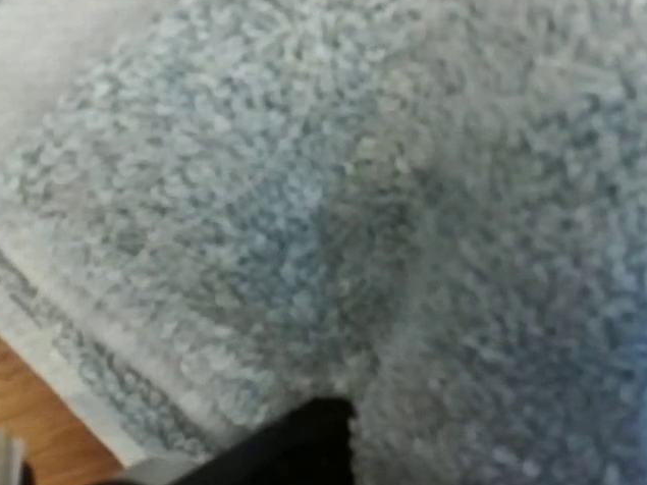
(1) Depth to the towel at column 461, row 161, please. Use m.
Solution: 0.12 m.
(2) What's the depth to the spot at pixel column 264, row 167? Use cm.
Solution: 12 cm.
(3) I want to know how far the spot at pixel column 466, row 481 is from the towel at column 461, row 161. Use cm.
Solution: 5 cm.
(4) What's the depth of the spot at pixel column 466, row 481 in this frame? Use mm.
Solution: 125 mm.
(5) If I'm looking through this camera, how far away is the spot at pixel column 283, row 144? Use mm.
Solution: 122 mm.
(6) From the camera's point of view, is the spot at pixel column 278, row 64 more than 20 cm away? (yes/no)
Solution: No.
